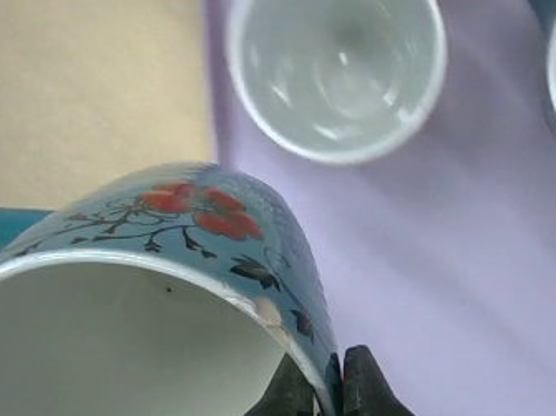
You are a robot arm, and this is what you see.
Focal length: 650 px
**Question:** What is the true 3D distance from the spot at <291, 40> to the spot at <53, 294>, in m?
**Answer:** 0.142 meters

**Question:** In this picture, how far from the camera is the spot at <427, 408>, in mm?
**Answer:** 309 millimeters

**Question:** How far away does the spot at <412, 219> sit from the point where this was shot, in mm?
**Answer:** 299 millimeters

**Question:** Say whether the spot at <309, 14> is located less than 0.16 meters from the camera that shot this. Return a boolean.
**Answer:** false

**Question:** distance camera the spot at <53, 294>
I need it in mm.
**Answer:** 159 millimeters

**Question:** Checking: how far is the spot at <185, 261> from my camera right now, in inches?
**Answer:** 4.4 inches

